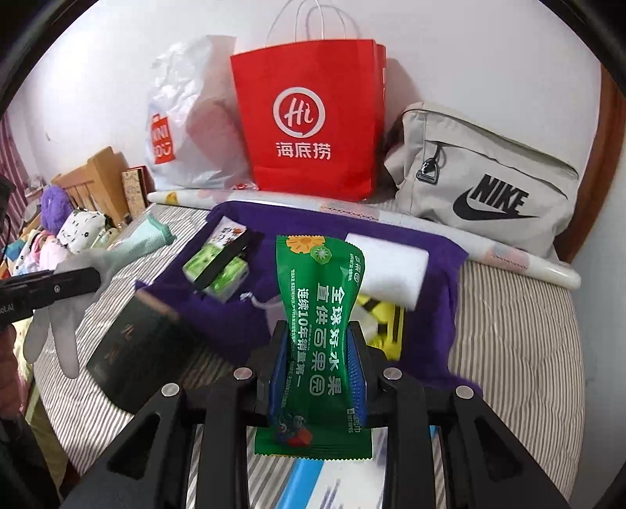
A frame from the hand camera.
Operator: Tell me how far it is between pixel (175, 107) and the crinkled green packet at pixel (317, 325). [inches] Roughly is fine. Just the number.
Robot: 17
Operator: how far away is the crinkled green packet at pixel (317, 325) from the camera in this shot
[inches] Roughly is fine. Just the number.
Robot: 4
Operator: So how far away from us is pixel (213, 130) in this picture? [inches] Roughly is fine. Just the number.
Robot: 14
